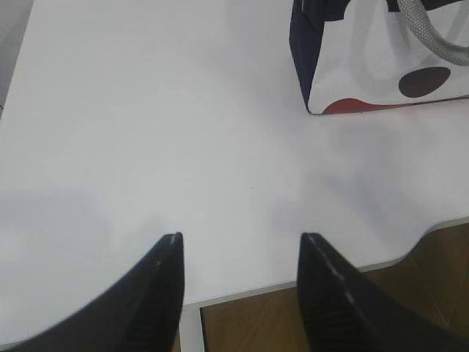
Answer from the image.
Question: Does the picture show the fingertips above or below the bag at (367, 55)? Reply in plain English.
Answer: In the picture, the fingertips are below the bag at (367, 55).

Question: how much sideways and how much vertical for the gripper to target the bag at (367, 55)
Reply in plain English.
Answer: Jog 12.0cm right and 5.0cm up.

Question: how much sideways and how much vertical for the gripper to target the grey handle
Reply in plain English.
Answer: Jog 17.7cm right and 5.3cm up.

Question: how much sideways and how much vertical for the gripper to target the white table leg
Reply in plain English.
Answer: Jog 4.3cm left and 17.6cm down.

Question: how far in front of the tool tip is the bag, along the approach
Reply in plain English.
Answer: Around 26.0cm to go.

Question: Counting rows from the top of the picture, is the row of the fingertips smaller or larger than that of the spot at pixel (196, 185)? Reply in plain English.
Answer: The row number is larger for the fingertips.

